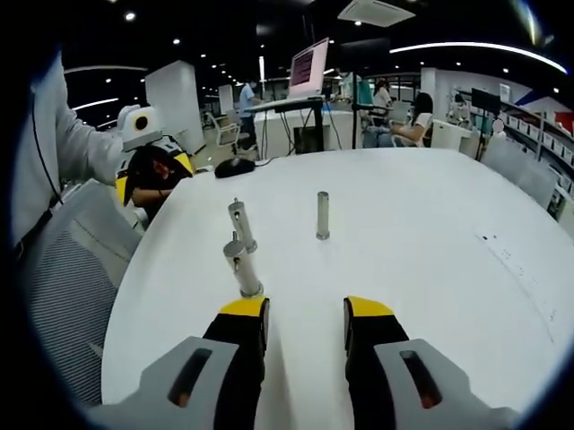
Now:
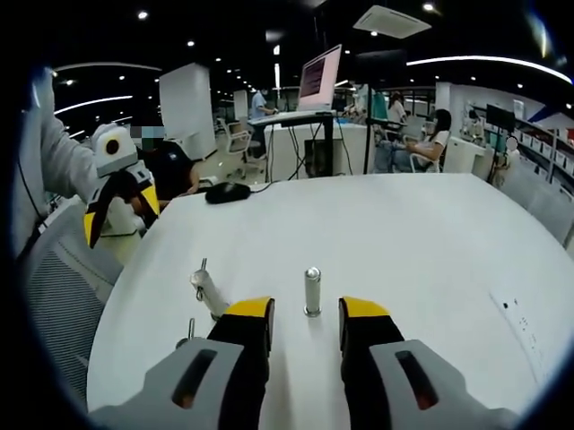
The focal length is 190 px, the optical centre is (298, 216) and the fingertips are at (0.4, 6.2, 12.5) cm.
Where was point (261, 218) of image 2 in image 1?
[266, 189]
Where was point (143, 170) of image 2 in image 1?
[170, 143]
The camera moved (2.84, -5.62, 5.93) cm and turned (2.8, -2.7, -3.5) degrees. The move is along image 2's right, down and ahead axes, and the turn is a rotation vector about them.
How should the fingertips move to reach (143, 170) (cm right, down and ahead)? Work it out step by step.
Match in image 1: (170, 143)
Lens distortion: too large to triangulate
Estimated depth ≈ 19.9 cm
Right of the camera ≈ -22.1 cm
Down from the camera ≈ -6.6 cm
From the fingertips = (right, down, depth) - fingertips = (-22.1, -6.6, 19.9) - (0.4, 6.2, 12.5) = (-22.5, -12.8, 7.4) cm
Would closing now pinch that exact spot? no
